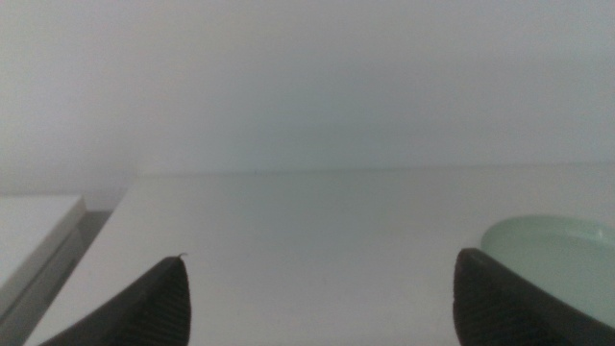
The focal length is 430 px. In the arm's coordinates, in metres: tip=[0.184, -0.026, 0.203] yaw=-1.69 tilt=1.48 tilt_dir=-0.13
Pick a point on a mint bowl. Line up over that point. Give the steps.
Mint bowl: at (558, 256)
Going straight down, the gripper lands: below the picture
Gap right in the picture ≈ 0.272 m
Gap up in the picture ≈ 0.284 m
Picture right, in the arm's axes = (cos(yaw), sin(yaw)) = (cos(-1.69), sin(-1.69)) = (-0.119, -0.993)
Picture up, in the arm's axes = (-sin(yaw), cos(yaw)) = (0.993, -0.119)
Move = gap right × picture right + gap up × picture up = 0.272 × (-0.119, -0.993) + 0.284 × (0.993, -0.119) = (0.250, -0.304) m
Target = tip + move = (0.184, -0.026) + (0.250, -0.304) = (0.434, -0.330) m
Distance to move = √(0.250² + (-0.304)²) = 0.394 m
Lined up before the move (within 0.02 m)? 0.394 ≥ 0.02, so no
